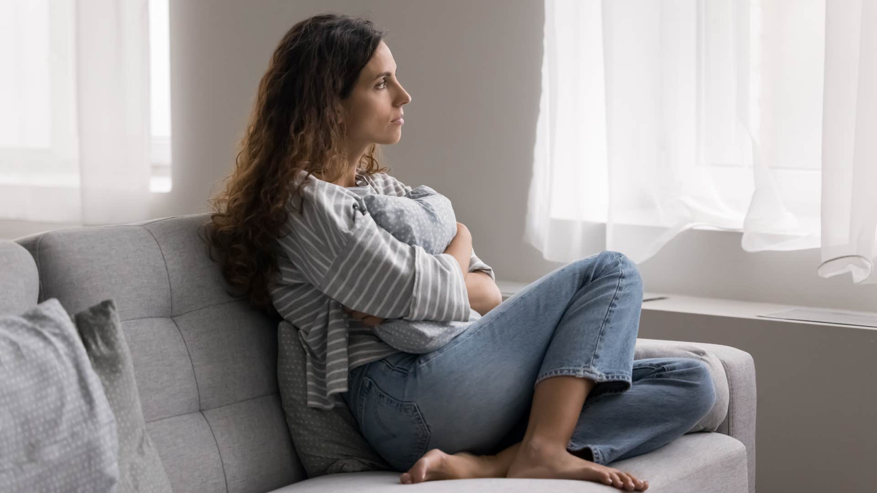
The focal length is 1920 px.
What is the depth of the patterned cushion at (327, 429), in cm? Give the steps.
Edges: (282, 321), (384, 470)
Physical size: about 29.4 cm
Size in the image = sqrt((384 - 282)^2 + (470 - 321)^2) = 181 px
Depth = focal length * physical size / size in the image = 1920 * 29.4 / 181 = 311.9 cm
